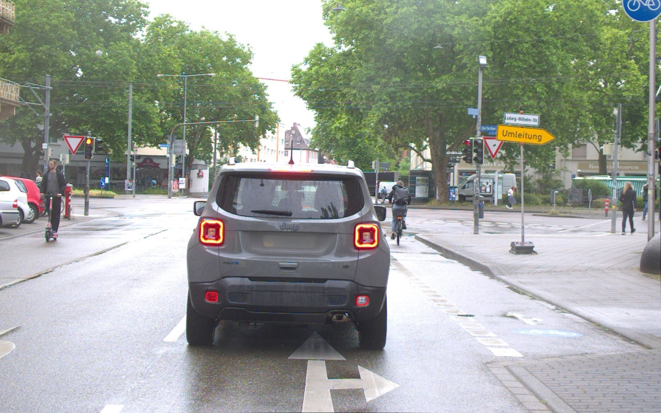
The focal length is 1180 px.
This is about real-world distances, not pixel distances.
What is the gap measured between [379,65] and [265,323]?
232 feet

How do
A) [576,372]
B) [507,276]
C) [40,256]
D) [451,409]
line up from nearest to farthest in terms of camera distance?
[451,409]
[576,372]
[507,276]
[40,256]

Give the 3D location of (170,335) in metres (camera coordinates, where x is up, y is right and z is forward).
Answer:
(-1.28, -1.53, 11.43)

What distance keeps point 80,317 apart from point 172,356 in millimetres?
3087

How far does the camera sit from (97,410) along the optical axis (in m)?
7.86

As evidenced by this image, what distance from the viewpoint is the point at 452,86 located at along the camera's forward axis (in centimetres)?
7890

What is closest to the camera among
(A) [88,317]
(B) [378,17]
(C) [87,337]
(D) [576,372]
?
(D) [576,372]

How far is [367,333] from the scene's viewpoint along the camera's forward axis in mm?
10332

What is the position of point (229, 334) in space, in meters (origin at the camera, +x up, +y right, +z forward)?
(-1.10, -0.82, 9.85)

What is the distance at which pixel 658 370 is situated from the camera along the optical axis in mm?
9856

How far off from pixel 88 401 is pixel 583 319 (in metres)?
7.52

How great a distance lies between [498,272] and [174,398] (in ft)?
44.1

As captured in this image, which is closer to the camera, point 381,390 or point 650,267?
point 381,390

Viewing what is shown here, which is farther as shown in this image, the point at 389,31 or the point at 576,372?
the point at 389,31

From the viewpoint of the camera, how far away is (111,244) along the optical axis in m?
27.2

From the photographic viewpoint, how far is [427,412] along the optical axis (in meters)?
7.96

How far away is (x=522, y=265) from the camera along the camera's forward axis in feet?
70.4

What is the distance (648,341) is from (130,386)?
570 cm

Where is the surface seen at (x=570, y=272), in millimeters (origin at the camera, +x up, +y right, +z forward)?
(-1198, 4139, 20158)

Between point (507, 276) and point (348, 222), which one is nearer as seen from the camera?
point (348, 222)

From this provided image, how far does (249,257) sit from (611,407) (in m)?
3.24

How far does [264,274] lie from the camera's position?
9.83 m

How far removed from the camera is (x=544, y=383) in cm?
918
